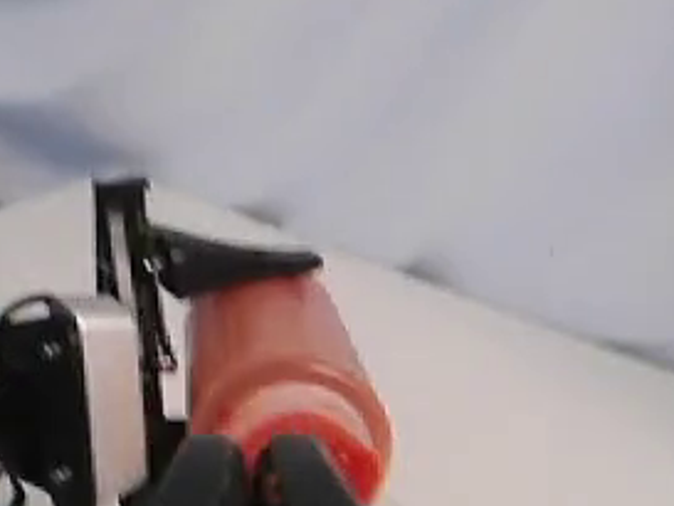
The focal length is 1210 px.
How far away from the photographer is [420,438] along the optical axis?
0.775 m

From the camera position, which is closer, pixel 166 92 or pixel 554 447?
pixel 554 447

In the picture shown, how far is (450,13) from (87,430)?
1.639ft

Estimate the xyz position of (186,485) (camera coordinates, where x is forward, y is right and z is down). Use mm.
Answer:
(104, -13, 20)

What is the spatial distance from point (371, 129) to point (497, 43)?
15.1 centimetres

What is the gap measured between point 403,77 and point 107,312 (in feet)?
1.670

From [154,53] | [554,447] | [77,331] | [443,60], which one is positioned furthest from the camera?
[154,53]

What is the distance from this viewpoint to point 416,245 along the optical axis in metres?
0.956

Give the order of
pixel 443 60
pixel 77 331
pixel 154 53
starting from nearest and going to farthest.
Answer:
pixel 77 331 < pixel 443 60 < pixel 154 53

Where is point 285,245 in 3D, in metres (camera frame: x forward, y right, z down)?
(1.040, -0.044, -0.006)

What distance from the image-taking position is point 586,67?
2.540 ft

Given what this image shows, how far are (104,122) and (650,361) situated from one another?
1.970ft

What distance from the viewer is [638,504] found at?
27.80 inches

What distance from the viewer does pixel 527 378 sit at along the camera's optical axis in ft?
2.740

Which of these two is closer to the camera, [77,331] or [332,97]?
[77,331]

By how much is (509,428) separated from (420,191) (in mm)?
217

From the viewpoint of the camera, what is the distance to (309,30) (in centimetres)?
93.2

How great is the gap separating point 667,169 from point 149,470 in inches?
17.58

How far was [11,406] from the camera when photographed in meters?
0.448

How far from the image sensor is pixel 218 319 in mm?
463

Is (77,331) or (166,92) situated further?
(166,92)

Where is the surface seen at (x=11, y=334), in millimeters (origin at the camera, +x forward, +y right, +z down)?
(444, -121, 30)

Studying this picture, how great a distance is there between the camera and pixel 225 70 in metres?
1.026
